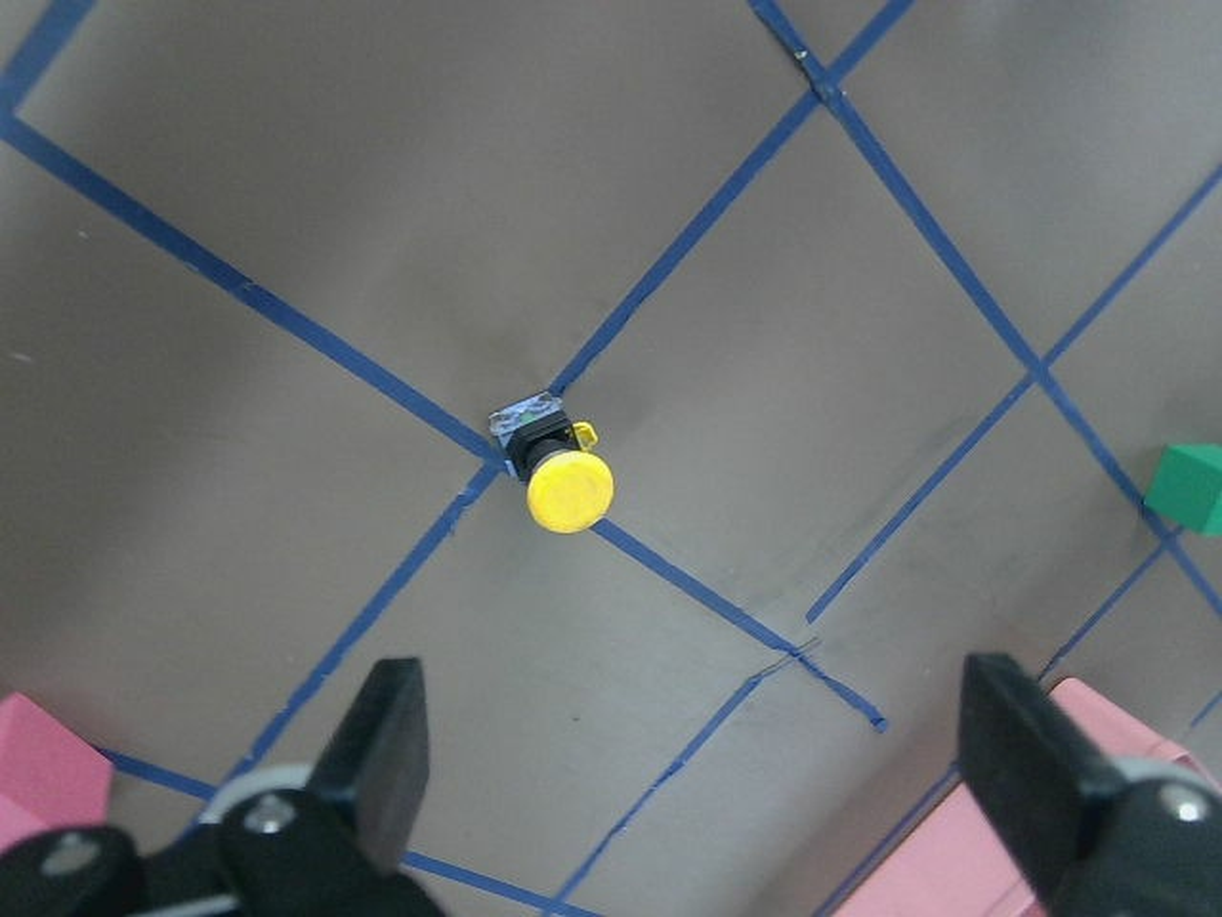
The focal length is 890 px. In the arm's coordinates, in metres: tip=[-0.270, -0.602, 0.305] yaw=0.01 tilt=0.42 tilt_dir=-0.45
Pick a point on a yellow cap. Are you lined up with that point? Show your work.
Yellow cap: at (569, 488)
Spot straight below the gripper: (431, 323)
Error right in the image ≈ 0.040 m
Error up in the image ≈ -0.059 m
Image right, in the arm's axes = (cos(yaw), sin(yaw)) = (cos(0.01), sin(0.01)) = (1.000, 0.010)
Image up, in the arm's axes = (-sin(yaw), cos(yaw)) = (-0.010, 1.000)
Move = error right × image right + error up × image up = 0.040 × (1.000, 0.010) + (-0.059) × (-0.010, 1.000) = (0.041, -0.059) m
Goal = tip + move = (-0.270, -0.602) + (0.041, -0.059) = (-0.229, -0.661) m
Length of the move = √(0.041² + (-0.059)²) = 0.072 m
Lined up (within 0.02 m)? 0.072 ≥ 0.02, so no
